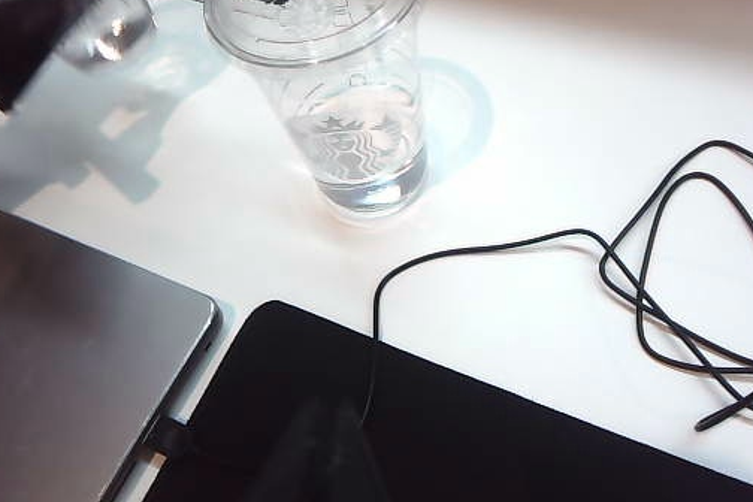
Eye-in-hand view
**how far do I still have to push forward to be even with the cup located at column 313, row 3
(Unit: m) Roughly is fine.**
about 0.22m

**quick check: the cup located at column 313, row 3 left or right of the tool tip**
left

